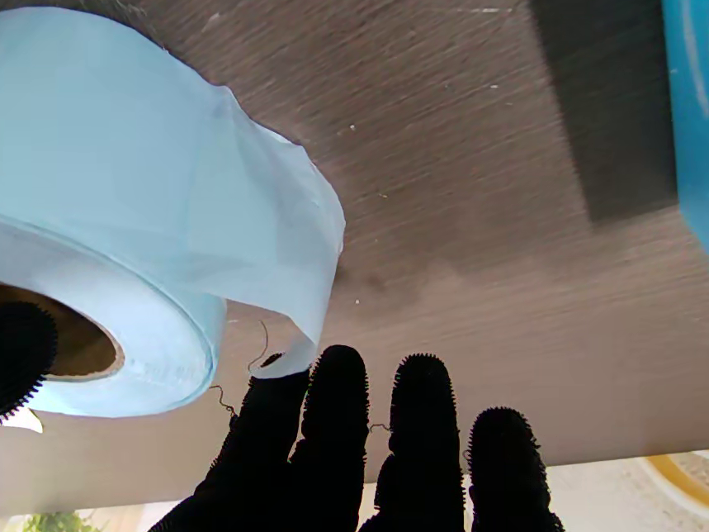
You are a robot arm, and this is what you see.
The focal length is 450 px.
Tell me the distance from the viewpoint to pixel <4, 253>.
0.07 metres
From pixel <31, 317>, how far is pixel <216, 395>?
0.21 metres
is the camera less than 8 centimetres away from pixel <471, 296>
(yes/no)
no
